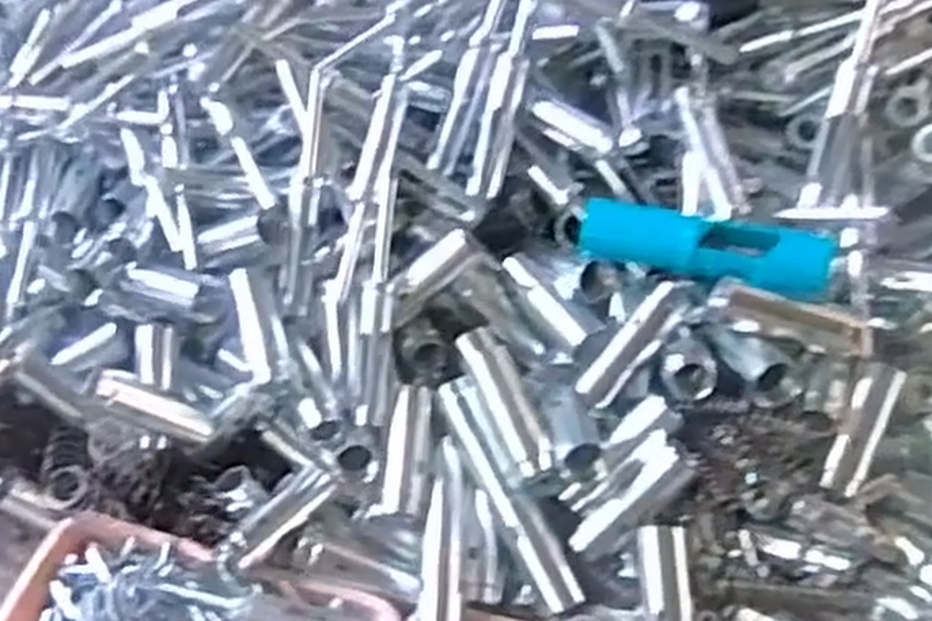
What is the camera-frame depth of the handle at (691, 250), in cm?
51.8
